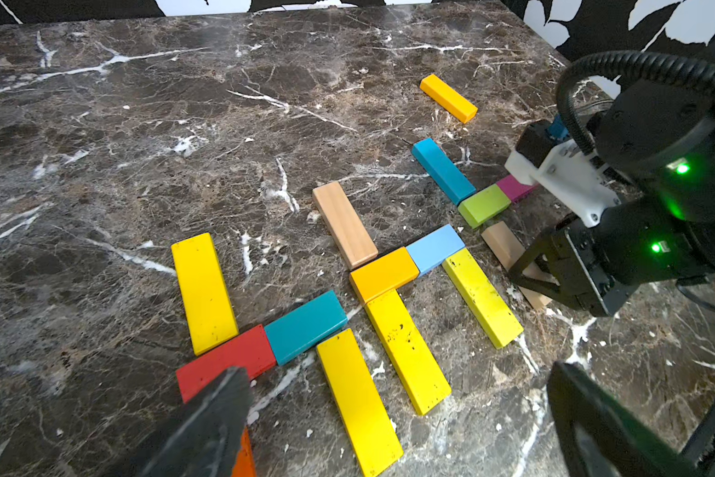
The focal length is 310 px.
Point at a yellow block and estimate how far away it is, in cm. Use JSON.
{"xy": [363, 412], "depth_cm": 22.5}
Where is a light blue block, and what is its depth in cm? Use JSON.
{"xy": [437, 245], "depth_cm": 31.6}
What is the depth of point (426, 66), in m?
0.52
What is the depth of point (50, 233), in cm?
25.7
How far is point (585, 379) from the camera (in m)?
0.08
